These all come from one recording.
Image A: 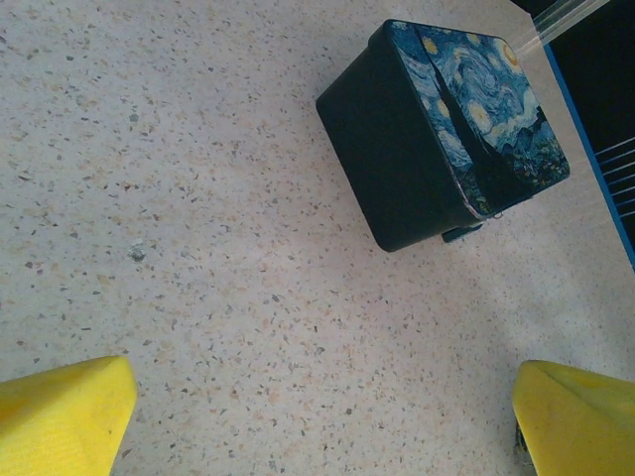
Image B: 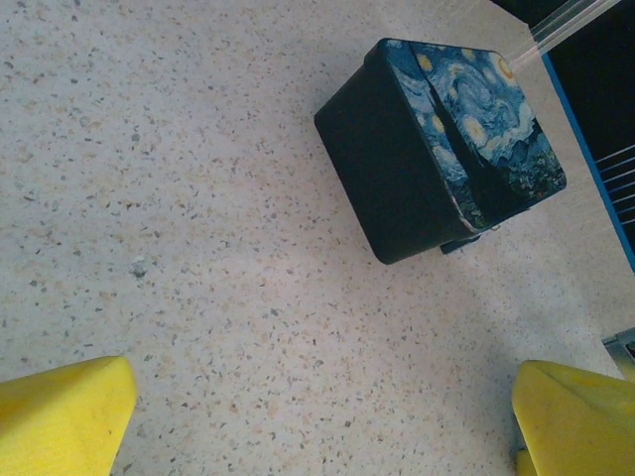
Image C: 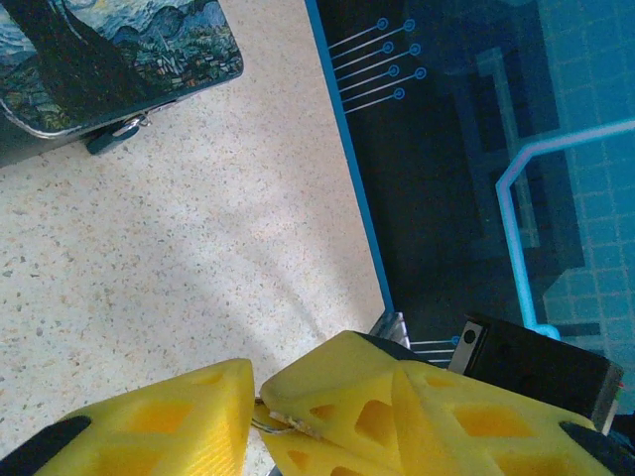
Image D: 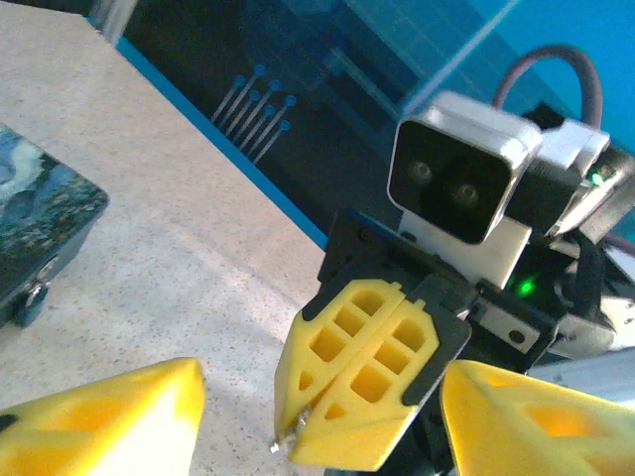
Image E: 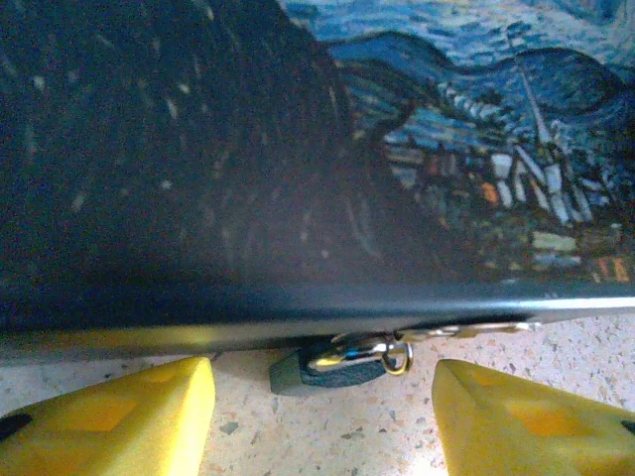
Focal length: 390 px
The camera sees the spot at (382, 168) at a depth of 1.7 in.
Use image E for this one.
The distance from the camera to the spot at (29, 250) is 1.1 in.
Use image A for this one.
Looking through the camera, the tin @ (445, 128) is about 8.6 in away.
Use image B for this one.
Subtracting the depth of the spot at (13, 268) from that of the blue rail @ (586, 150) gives 19.1 in.
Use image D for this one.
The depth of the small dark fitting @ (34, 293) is 10.9 in.
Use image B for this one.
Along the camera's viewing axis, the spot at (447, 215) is 8.5 in out.
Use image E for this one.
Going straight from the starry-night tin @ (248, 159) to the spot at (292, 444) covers 3.4 in.
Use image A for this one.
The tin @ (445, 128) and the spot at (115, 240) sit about 7.1 in from each other.
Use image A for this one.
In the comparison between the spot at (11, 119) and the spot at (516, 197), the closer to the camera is the spot at (11, 119).
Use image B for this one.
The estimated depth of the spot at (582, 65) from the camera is 26.0 in.
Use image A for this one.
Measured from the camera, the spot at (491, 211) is 8.6 in away.
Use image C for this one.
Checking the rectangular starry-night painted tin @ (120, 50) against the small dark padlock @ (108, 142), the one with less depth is the rectangular starry-night painted tin.
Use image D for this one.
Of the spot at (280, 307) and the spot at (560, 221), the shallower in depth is the spot at (560, 221).
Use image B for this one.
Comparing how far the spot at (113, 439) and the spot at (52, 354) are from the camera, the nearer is the spot at (113, 439).
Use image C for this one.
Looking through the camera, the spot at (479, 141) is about 22.9 in away.
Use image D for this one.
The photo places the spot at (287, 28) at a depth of 24.3 in.
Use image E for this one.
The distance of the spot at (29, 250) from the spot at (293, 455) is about 3.6 in.
